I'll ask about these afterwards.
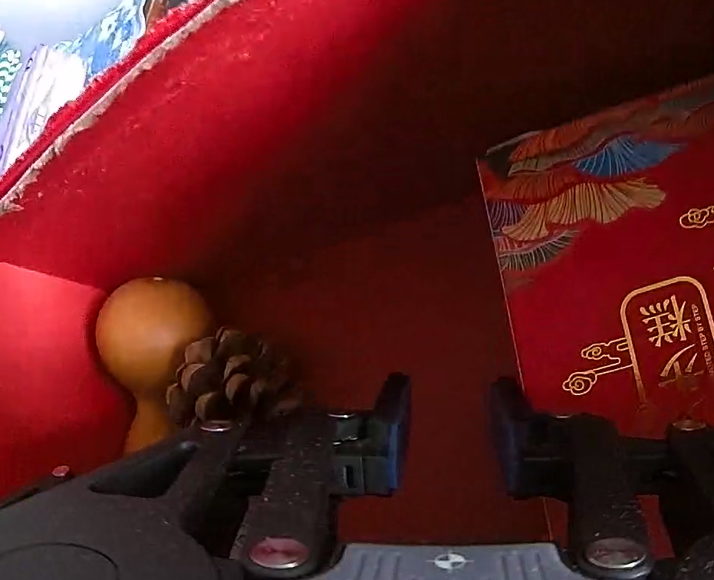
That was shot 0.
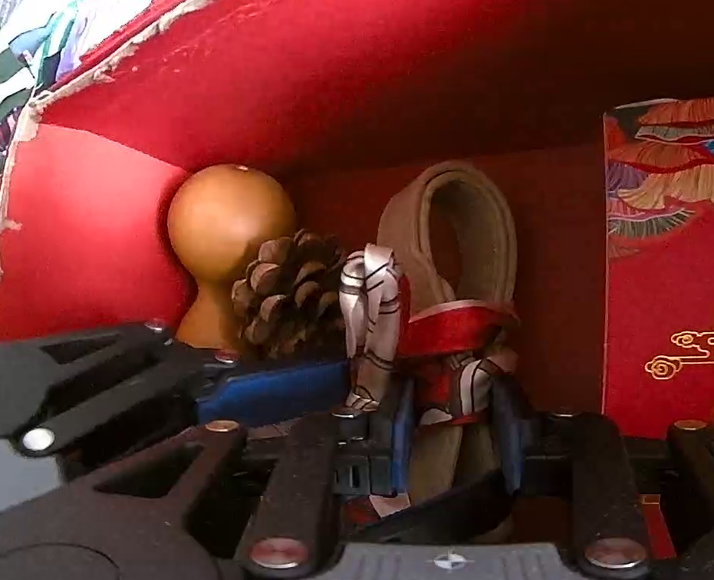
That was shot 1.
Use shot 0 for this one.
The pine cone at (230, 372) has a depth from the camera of 8.1in.
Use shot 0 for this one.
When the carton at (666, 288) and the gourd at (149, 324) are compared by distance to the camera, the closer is the carton.
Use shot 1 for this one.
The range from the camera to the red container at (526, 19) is 5.1in.
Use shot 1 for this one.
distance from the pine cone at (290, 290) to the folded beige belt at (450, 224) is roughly 2.8in
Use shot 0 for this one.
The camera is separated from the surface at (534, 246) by 6.0in.
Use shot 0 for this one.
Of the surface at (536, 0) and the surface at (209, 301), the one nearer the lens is the surface at (536, 0).
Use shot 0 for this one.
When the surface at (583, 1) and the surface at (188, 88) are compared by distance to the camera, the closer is the surface at (583, 1).
